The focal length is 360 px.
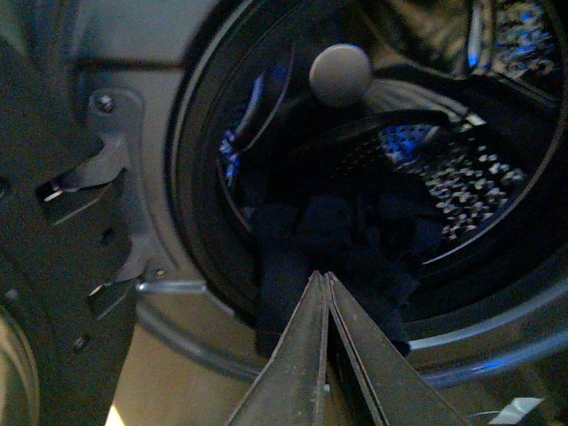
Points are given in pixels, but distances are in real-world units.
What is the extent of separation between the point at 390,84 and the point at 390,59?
44mm

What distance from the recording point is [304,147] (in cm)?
68.5

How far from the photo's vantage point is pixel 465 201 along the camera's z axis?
61.5cm

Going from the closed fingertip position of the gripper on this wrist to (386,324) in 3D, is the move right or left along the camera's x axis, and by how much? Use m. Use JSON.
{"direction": "right", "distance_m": 0.090}

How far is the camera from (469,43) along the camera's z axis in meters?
0.609

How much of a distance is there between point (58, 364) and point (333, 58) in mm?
589

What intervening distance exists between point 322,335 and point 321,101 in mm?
638

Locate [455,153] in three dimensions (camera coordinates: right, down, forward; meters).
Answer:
(0.325, -0.123, 0.666)

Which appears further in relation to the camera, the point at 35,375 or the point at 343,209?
the point at 343,209

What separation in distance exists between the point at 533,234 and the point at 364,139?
39.3cm

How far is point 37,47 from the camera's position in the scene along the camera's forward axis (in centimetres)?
18.6

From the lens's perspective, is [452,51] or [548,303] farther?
[452,51]

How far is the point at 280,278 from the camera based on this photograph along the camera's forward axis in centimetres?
34.8

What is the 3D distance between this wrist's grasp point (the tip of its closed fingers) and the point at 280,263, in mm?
266

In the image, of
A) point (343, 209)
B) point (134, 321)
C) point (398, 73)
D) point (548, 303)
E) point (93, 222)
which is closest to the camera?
point (93, 222)

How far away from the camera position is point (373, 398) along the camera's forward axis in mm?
60

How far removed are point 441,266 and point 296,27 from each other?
34.2 cm

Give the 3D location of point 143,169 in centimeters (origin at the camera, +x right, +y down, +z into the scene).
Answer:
(-9.8, -3.4, 24.6)

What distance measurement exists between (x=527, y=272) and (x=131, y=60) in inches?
15.64

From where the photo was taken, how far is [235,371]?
15.21 inches

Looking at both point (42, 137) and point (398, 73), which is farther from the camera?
point (398, 73)

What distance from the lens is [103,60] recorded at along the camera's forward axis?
201mm

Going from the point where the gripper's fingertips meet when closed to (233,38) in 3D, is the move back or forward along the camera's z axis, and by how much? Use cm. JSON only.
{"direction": "forward", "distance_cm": 10.3}

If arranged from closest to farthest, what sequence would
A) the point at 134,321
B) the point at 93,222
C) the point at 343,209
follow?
the point at 93,222 < the point at 134,321 < the point at 343,209

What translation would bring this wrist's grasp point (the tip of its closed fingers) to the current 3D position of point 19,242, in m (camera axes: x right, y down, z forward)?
(-0.142, -0.006, 0.073)

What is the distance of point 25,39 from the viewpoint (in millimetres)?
181

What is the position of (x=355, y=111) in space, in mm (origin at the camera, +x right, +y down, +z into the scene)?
(138, -205, 681)
